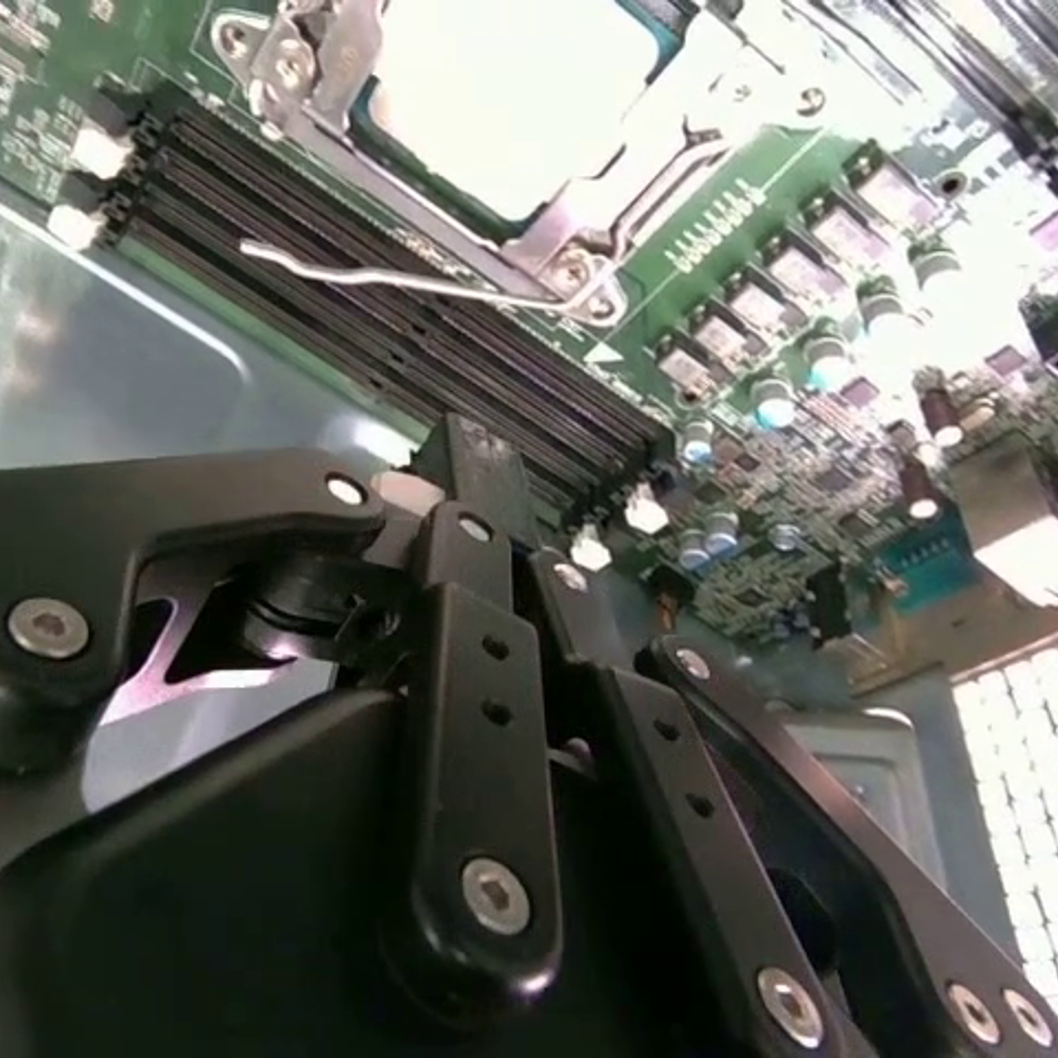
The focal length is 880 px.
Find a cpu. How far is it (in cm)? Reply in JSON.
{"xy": [510, 91], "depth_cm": 16.2}
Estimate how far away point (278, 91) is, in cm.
17.4
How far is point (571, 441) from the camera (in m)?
0.23
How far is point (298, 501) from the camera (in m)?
0.11
